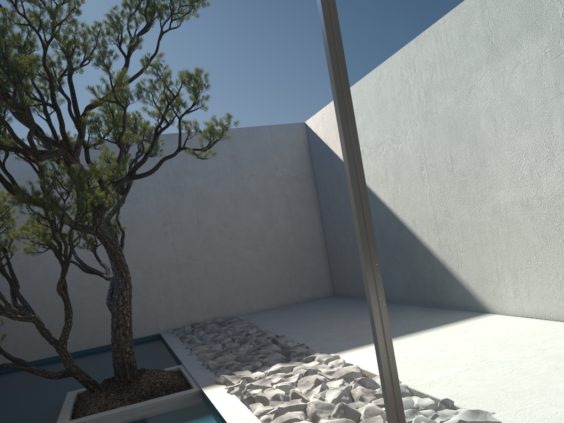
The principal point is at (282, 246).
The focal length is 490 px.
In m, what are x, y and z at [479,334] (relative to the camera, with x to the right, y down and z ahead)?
(0.55, 0.24, 1.37)

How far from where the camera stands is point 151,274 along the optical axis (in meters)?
6.75

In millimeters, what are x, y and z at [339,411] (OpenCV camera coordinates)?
(305, 870, 2580)

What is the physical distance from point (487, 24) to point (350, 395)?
213 centimetres

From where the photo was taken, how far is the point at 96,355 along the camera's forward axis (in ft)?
20.1

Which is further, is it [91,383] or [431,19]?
[91,383]

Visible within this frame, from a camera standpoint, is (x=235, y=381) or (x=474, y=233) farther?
(x=235, y=381)

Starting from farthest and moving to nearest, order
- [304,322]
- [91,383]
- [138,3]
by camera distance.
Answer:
[304,322]
[91,383]
[138,3]

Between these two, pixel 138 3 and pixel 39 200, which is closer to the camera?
pixel 39 200

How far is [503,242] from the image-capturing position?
4.62 feet

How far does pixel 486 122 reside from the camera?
4.62ft

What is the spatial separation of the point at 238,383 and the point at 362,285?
3.59 metres

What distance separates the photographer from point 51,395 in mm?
4412

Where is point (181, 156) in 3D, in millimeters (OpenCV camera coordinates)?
(-1437, -1296, 6963)

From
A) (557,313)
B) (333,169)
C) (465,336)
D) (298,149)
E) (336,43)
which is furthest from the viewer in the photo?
(298,149)

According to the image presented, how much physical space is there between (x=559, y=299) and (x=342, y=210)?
548 cm

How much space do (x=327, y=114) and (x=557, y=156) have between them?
18.4ft

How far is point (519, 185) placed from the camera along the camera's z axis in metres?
1.44

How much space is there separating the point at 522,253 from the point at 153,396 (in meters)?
2.96

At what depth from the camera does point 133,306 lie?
6.65m

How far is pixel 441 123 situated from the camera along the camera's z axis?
4.45 ft

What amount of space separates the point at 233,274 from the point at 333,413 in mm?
4650

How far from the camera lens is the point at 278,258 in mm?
7377
